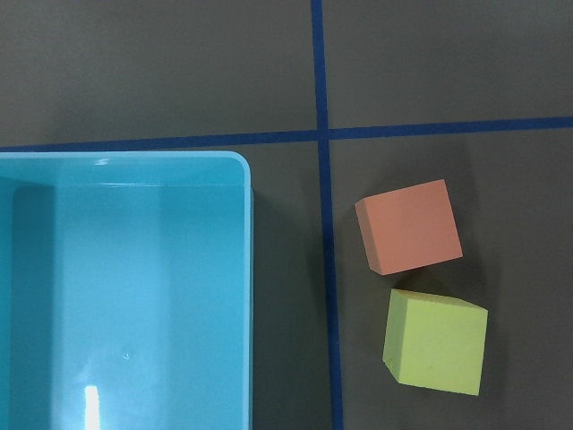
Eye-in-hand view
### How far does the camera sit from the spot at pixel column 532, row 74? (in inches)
approx. 14.8 in

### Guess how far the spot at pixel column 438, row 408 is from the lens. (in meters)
approx. 0.368 m

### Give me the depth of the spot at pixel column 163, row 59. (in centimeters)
approx. 38.7 cm

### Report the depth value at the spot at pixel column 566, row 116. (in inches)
approx. 14.7 in

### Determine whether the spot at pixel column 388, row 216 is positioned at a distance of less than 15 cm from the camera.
no

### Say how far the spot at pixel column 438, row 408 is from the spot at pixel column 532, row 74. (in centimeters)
approx. 31.2 cm

